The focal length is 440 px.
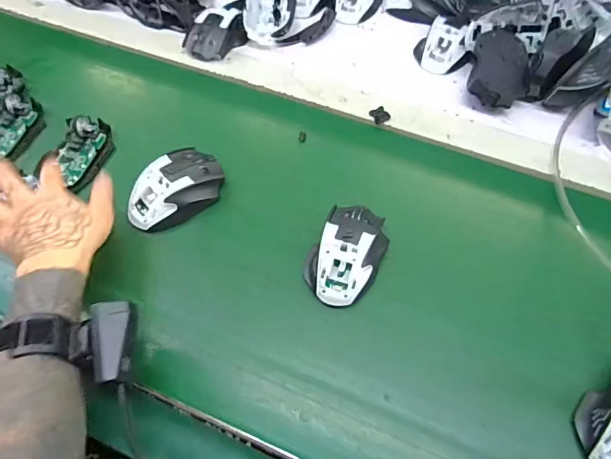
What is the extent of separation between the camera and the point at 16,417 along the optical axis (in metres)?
0.298

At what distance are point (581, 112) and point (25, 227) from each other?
0.652m

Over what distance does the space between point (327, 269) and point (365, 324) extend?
0.073m

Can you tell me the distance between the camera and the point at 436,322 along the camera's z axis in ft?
1.509

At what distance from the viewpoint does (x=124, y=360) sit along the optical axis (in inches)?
14.35

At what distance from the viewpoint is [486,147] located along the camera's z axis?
551 millimetres

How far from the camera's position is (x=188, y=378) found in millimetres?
415

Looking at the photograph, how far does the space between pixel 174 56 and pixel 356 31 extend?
269mm

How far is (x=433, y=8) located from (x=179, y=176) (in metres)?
0.451

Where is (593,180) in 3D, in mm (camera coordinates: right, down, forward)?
(342, -57, 510)

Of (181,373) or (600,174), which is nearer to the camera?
(181,373)

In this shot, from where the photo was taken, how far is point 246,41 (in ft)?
2.249

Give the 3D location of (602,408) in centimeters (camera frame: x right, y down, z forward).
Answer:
(26.2, 15.7, 35.9)

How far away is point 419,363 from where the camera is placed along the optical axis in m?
0.434

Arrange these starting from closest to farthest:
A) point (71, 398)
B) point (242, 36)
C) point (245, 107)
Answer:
point (71, 398) < point (245, 107) < point (242, 36)

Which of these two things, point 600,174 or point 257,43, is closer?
point 600,174

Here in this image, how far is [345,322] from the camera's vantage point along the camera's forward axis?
45.2 centimetres

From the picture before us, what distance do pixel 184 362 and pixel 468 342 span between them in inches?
11.42

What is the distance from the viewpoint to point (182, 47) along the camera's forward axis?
67.0 cm

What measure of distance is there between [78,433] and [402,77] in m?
0.561

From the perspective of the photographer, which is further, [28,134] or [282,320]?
[28,134]

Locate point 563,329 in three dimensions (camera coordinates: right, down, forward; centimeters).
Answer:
(26.8, 10.3, 43.4)

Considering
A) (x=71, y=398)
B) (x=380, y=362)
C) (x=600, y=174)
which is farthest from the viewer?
(x=600, y=174)
